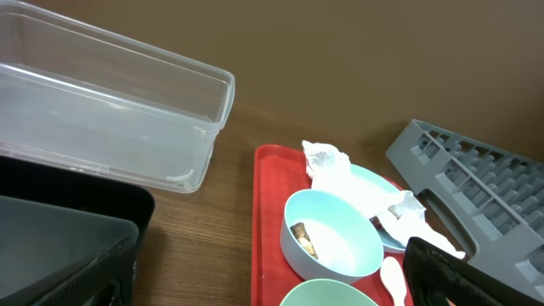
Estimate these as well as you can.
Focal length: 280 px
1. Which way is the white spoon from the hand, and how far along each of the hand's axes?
15.4cm right, then 22.2cm down, then 17.6cm forward
